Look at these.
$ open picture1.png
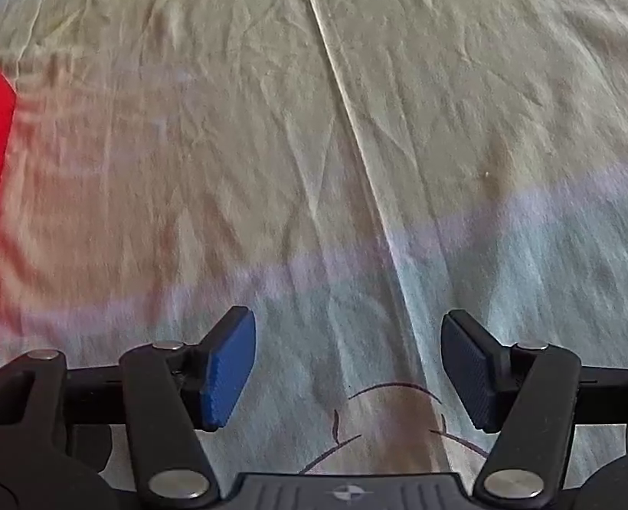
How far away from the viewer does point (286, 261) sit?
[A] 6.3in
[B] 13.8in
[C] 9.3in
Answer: [C] 9.3in
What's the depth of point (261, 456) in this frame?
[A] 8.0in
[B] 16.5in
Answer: [A] 8.0in
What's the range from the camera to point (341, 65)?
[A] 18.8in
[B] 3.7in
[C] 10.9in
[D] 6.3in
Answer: [C] 10.9in
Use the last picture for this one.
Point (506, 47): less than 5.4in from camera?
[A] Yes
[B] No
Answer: [B] No
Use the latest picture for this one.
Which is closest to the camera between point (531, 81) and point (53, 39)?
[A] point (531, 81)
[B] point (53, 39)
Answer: [A] point (531, 81)
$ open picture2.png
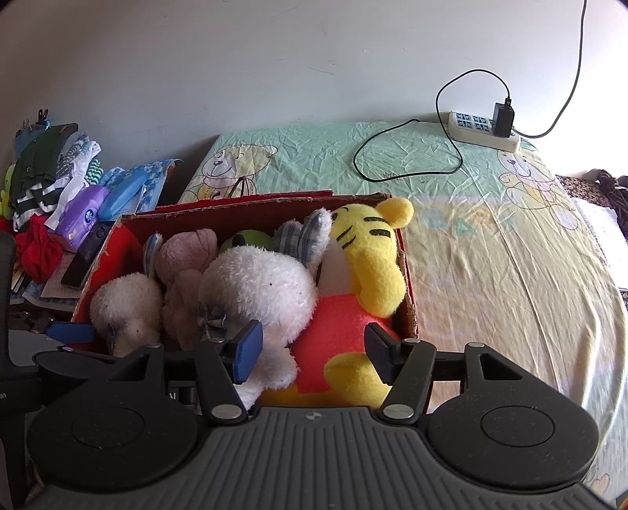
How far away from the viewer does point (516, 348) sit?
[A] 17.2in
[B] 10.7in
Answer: [B] 10.7in
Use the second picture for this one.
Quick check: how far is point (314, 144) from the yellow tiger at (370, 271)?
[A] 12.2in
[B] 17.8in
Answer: [B] 17.8in
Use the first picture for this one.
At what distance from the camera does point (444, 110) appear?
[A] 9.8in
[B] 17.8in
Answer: [A] 9.8in
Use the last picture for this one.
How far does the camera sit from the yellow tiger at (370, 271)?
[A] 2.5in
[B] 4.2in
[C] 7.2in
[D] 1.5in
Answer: [C] 7.2in
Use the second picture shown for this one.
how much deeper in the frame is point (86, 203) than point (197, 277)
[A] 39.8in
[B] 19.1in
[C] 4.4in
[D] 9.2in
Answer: [D] 9.2in
